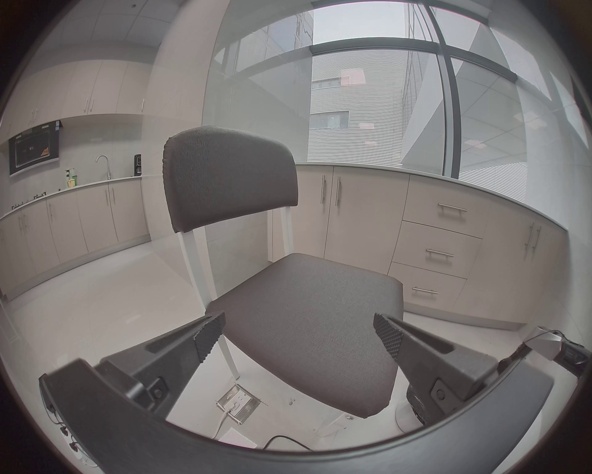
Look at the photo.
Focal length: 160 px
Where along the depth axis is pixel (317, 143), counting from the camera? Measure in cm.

129.2

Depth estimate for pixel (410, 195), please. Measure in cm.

63.2

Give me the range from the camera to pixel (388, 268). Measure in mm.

773

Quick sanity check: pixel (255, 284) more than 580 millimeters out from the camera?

no

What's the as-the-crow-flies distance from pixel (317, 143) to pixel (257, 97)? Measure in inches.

28.7

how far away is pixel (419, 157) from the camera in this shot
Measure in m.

0.955

